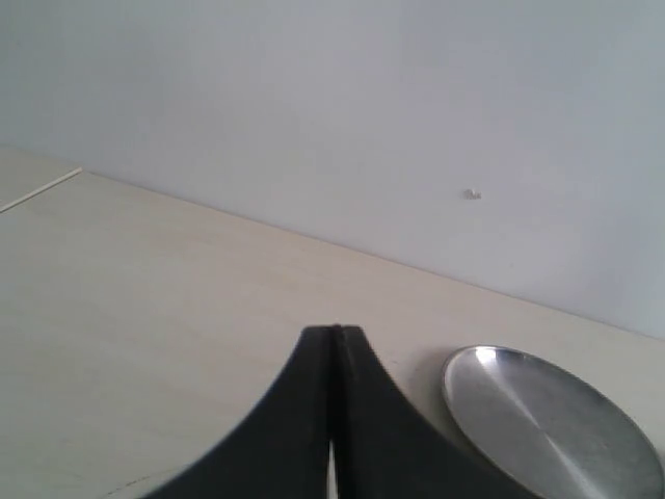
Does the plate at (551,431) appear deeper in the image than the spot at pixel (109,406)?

yes

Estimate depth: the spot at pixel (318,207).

68.8 centimeters

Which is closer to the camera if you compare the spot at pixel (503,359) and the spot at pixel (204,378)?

the spot at pixel (204,378)

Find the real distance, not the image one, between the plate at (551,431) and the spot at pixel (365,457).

46.6 centimeters

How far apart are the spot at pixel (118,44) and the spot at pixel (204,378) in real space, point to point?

43.0 centimeters

